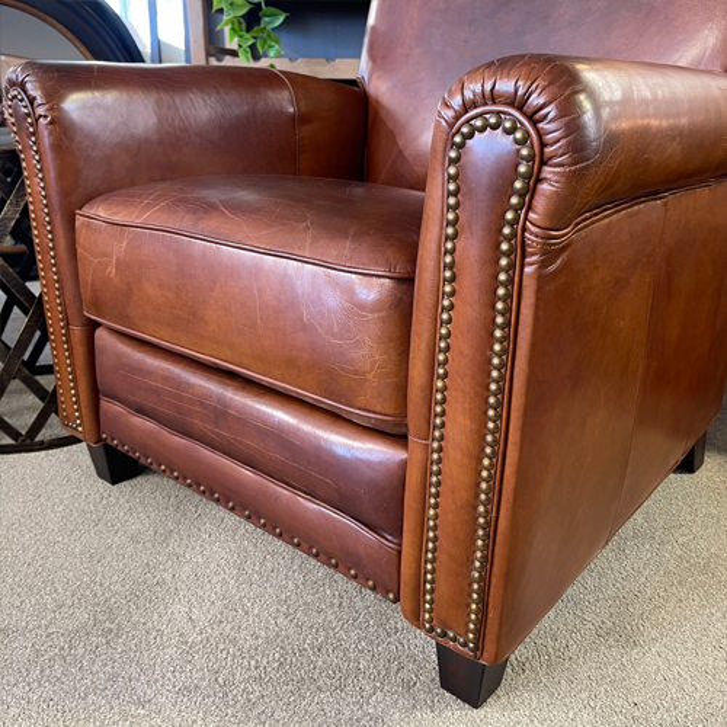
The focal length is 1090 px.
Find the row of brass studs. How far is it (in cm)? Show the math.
Position in the image: (493, 371)
Edges: (454, 641), (493, 114)
Apparent size = √((493 - 454)² + (641 - 114)²) = 528 px
Real size ≈ 47.7 cm
Distance from the camera = focal length · real size / apparent size = 1090 · 47.7 / 528 = 98.5 cm
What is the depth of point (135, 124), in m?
1.420
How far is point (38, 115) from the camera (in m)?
1.352
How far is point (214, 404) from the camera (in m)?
1.298
